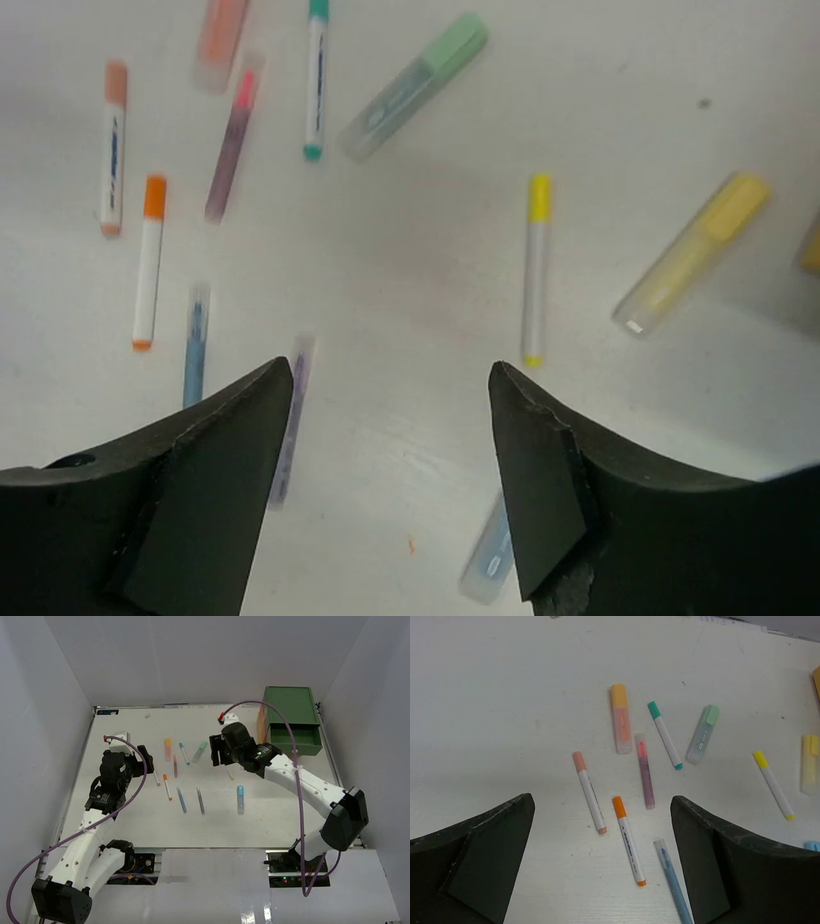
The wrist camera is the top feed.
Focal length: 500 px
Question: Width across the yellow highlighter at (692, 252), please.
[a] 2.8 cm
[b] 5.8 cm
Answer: [a]

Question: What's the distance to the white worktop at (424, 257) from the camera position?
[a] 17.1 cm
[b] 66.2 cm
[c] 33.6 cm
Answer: [c]

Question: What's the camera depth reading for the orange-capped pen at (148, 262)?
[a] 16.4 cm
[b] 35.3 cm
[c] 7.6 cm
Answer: [b]

